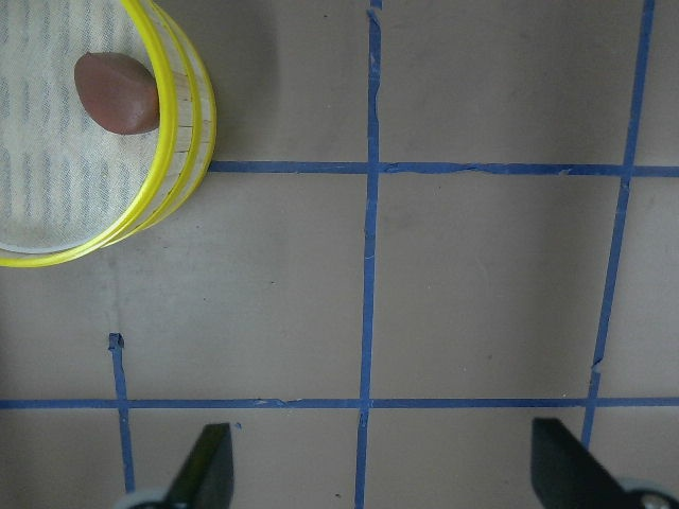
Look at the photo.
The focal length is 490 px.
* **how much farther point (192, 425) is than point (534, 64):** 2.9 inches
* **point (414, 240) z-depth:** 18.3 inches
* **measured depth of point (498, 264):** 18.6 inches
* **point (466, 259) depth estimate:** 18.5 inches
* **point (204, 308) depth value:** 18.7 inches
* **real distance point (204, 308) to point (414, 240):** 8.3 inches
